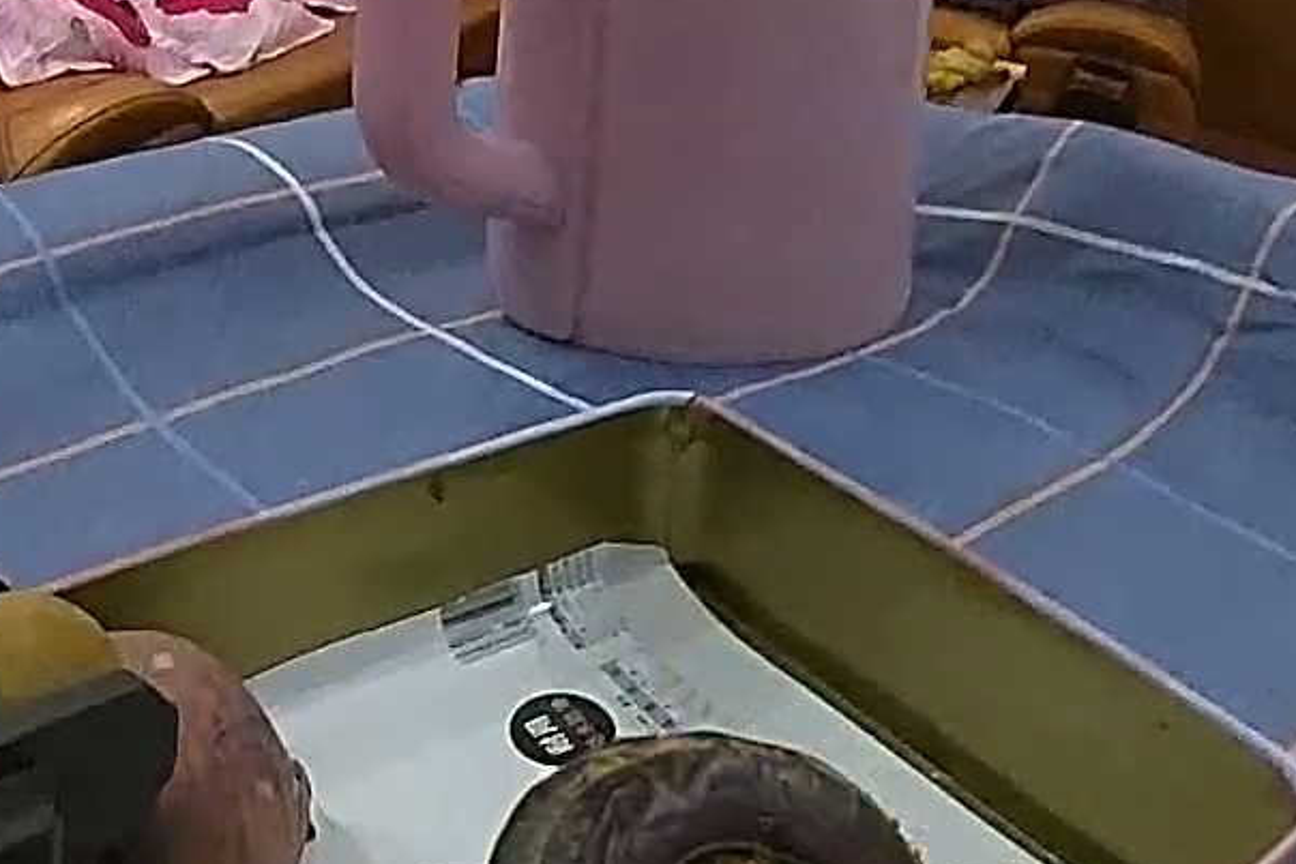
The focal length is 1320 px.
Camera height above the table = 16.1 cm
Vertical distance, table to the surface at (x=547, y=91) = 7.1 cm
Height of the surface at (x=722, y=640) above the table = 0.0 cm
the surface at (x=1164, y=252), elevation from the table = 3.1 cm
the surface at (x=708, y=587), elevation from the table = 0.0 cm
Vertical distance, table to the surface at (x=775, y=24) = 9.4 cm
